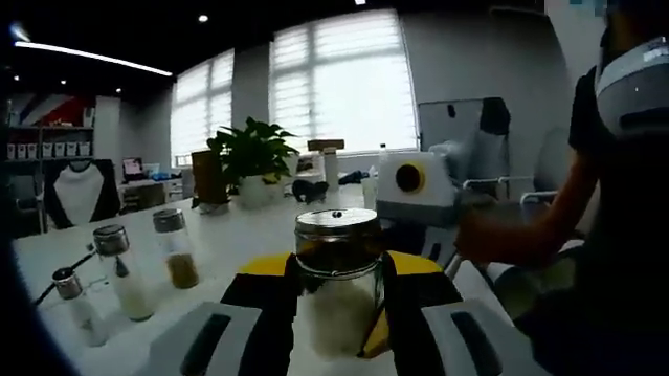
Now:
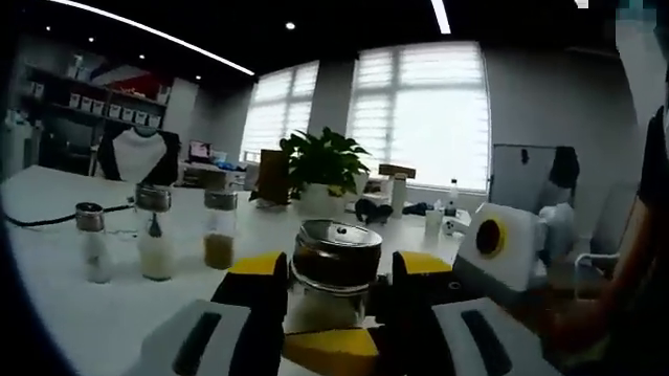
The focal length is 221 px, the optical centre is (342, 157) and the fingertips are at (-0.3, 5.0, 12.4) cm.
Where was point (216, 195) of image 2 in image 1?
[164, 218]
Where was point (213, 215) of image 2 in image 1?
[167, 238]
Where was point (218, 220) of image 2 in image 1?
[173, 241]
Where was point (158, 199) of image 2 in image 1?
[117, 242]
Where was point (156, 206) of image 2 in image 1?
[118, 250]
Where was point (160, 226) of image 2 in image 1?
[126, 265]
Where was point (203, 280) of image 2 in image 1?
[183, 302]
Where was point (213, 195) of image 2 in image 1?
[161, 218]
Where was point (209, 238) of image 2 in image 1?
[171, 260]
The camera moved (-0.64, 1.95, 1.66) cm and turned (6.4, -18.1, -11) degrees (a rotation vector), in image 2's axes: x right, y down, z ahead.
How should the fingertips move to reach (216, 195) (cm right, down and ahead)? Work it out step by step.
Match in image 1: (164, 218)
Lens distortion: too large to triangulate
Depth ≈ 28.2 cm
Right of the camera ≈ -18.5 cm
Down from the camera ≈ 5.6 cm
From the fingertips = (right, down, depth) − fingertips = (-18.5, 5.6, 28.2) − (-0.3, 5.0, 12.4) = (-18.2, 0.6, 15.8) cm
Between the fingers? no
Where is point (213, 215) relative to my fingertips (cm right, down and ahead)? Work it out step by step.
Match in image 1: (167, 238)
Lens distortion: too large to triangulate
Depth ≈ 27.5 cm
Right of the camera ≈ -18.9 cm
Down from the camera ≈ 8.5 cm
From the fingertips = (right, down, depth) − fingertips = (-18.9, 8.5, 27.5) − (-0.3, 5.0, 12.4) = (-18.6, 3.5, 15.1) cm
Between the fingers? no
